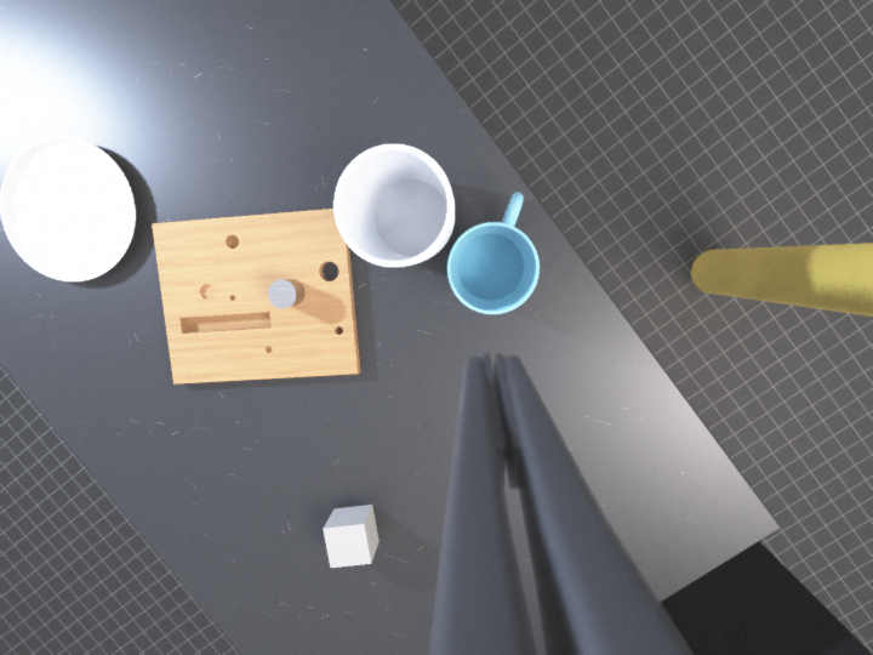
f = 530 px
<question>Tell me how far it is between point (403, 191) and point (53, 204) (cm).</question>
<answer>About 36.3 cm</answer>
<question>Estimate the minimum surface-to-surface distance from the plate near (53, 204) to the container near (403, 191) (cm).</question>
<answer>About 23.6 cm</answer>
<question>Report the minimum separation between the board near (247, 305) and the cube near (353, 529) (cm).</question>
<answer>About 14.4 cm</answer>
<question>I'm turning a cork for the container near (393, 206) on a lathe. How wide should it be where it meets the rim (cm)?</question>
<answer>About 8.3 cm</answer>
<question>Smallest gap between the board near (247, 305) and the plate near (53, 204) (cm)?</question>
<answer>About 1.7 cm</answer>
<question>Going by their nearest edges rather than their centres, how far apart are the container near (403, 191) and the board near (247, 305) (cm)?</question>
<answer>About 2.4 cm</answer>
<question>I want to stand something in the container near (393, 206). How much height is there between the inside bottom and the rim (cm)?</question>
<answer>About 11.6 cm</answer>
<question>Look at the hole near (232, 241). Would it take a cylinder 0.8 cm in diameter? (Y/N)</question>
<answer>Y</answer>
